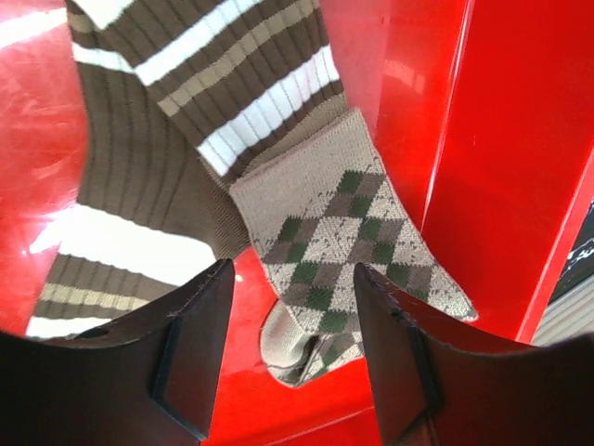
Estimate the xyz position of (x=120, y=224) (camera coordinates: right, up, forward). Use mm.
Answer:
(-76, 1, 152)

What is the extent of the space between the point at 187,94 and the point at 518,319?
18.4 centimetres

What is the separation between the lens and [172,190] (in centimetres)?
15.3

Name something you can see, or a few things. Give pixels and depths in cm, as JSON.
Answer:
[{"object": "brown-and-cream striped sock", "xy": [159, 139], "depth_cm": 14.3}, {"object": "diamond-patterned sock", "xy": [334, 233], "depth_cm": 17.5}]

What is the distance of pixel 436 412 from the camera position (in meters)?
0.066

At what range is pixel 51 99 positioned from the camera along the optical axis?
129 millimetres

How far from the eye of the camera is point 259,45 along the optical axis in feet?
0.446

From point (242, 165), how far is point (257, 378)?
148mm

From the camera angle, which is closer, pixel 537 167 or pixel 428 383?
pixel 428 383

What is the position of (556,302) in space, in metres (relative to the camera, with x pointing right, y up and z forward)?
(0.236, -0.070, 0.328)

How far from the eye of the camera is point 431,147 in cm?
20.1

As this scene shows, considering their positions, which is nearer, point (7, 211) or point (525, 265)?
point (7, 211)

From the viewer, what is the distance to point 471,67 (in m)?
0.177

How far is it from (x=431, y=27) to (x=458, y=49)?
0.77 inches

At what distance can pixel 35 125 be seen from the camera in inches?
5.14

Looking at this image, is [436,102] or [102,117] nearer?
[102,117]

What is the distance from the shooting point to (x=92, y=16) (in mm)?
114

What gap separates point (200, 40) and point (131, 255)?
93mm
